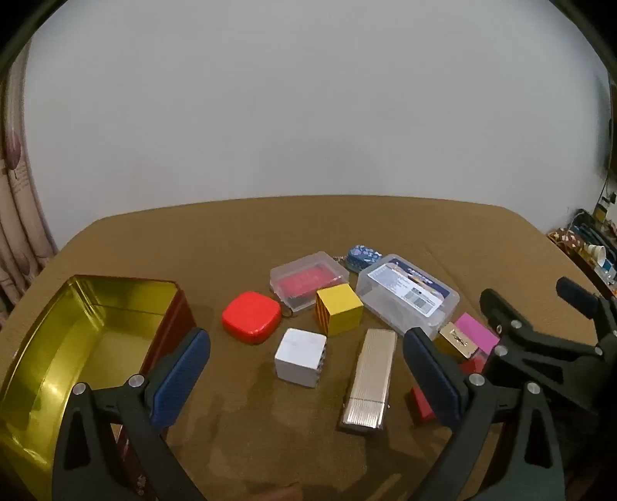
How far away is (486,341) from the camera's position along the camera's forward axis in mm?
157

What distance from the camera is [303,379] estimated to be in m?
0.150

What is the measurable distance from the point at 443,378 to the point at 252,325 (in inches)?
6.06

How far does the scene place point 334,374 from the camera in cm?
16.2

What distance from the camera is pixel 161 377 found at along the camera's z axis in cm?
6.3

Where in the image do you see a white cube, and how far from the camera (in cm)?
[301, 357], 14.8 cm

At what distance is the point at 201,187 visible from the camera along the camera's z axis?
1.408 feet

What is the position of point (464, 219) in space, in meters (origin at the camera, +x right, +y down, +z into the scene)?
(0.328, -0.076, 0.408)

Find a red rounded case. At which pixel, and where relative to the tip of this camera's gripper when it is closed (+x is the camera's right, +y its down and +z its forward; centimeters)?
(251, 317), offset (-4.6, 1.7, 6.4)

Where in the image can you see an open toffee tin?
(77,339)

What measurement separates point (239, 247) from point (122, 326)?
0.603ft

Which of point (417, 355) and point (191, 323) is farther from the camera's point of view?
point (191, 323)

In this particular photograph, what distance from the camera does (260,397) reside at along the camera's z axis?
145mm

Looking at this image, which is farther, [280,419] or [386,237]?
[386,237]

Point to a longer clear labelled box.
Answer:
(408,295)

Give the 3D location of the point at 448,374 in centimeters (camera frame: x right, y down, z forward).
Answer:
(5.0, 4.2, 6.5)

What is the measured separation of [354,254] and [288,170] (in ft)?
0.794

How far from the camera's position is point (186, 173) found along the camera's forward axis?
40.9 centimetres

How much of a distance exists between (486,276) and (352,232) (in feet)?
0.700

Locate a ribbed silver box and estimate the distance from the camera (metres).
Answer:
(370,380), 0.142 metres

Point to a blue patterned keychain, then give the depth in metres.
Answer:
[362,257], 0.266 metres

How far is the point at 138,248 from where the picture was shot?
31.4 cm
